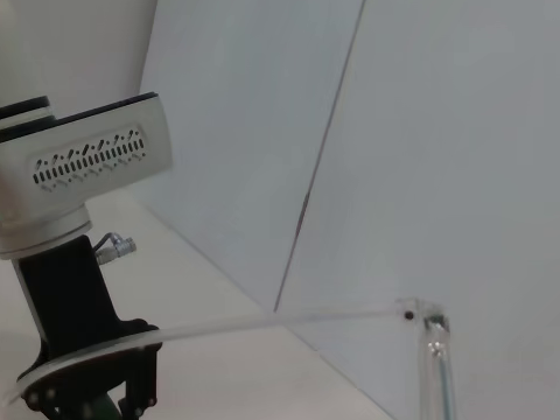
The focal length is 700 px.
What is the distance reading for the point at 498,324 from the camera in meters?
0.55

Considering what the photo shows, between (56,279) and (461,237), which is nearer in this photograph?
(56,279)

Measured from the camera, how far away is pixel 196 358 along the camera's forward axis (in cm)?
66.5

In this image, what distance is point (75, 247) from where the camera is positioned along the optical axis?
42.5 centimetres

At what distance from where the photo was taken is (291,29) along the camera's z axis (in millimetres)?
730

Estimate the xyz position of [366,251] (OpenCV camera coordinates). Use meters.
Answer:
(0.079, 0.038, 0.649)

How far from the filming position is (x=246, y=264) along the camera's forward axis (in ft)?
2.57

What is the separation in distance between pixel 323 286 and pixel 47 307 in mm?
323

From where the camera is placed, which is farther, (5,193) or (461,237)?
(461,237)

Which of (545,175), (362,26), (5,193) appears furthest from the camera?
(362,26)

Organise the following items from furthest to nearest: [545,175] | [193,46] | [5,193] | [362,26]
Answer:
[193,46] → [362,26] → [545,175] → [5,193]

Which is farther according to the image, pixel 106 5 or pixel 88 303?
pixel 106 5

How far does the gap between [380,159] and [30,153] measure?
0.33 metres

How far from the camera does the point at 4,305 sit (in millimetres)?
680

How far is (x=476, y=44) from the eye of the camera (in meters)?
0.56

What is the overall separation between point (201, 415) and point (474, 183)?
29.5cm

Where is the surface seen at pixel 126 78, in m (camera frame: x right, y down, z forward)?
(-0.222, -0.190, 1.011)

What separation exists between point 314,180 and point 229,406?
23.0cm

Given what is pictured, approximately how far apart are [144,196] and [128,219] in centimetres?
5.3

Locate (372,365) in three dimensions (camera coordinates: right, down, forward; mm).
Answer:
(83, 140, 645)

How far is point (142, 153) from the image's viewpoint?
1.402 feet

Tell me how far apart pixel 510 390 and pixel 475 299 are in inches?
2.76

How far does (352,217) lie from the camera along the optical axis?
66.1 centimetres
